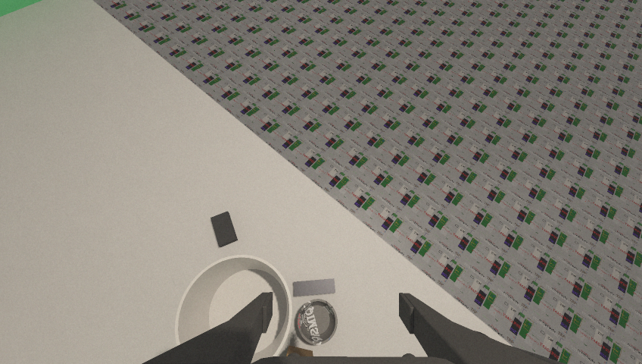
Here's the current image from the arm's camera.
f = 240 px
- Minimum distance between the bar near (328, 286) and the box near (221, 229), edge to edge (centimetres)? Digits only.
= 12.7
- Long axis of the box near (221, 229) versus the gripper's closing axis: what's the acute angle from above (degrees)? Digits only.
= 65
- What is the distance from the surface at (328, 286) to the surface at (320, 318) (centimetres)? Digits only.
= 5.1
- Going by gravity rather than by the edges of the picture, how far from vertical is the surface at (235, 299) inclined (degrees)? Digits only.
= 90
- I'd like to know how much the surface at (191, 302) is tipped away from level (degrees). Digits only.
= 85
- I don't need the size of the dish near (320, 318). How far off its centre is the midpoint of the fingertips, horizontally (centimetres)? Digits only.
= 3.4
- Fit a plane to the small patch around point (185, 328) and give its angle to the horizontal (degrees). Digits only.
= 86
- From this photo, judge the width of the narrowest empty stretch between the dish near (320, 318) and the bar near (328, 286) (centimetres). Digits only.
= 1.1
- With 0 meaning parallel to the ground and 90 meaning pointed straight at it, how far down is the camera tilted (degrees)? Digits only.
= 65
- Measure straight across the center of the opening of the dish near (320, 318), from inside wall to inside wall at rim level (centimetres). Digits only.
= 5.6
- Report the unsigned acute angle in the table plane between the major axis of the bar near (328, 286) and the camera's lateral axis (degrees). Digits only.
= 5
